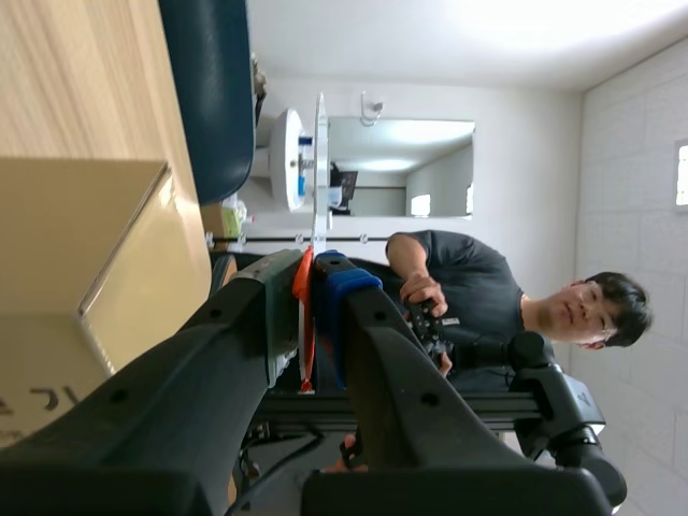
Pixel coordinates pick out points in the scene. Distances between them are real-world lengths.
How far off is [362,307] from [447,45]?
93.61 inches

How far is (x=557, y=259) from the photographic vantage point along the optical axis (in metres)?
2.708

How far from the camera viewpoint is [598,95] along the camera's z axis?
2519 mm

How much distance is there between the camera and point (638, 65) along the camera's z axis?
2225mm

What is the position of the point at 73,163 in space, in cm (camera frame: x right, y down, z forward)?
(-13.2, -4.4, 19.9)

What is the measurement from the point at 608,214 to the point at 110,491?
112.36 inches

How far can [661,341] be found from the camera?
2086 mm

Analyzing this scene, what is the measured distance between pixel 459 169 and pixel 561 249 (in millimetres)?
846

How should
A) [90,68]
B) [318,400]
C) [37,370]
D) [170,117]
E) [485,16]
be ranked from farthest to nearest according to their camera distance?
[485,16] > [318,400] > [170,117] > [90,68] > [37,370]

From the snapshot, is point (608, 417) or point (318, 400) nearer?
point (318, 400)

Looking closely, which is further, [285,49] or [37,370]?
[285,49]

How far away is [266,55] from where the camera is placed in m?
2.342

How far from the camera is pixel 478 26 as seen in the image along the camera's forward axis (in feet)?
6.400

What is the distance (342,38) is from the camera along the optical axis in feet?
6.943

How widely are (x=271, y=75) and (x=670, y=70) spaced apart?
7.026 ft

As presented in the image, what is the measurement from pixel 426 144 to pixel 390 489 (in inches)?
121.04

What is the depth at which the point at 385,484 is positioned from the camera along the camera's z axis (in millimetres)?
42

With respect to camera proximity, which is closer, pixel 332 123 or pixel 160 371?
pixel 160 371

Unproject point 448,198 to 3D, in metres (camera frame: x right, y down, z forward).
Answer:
(0.699, -0.406, 3.001)

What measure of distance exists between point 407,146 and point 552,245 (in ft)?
3.883

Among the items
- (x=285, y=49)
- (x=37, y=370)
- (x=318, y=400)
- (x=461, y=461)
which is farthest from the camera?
(x=285, y=49)

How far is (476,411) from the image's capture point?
35.28 inches

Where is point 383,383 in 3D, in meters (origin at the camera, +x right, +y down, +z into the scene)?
(0.006, 0.022, 0.072)
